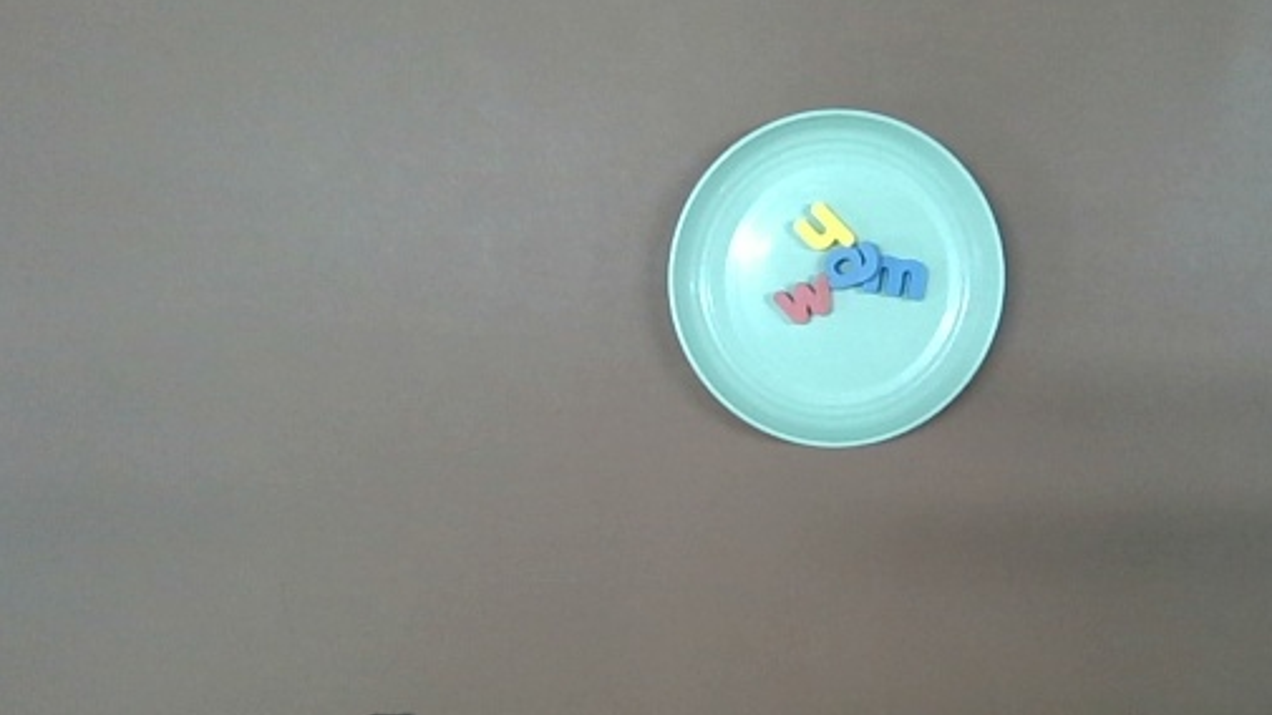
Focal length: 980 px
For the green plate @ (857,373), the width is 20.0cm.
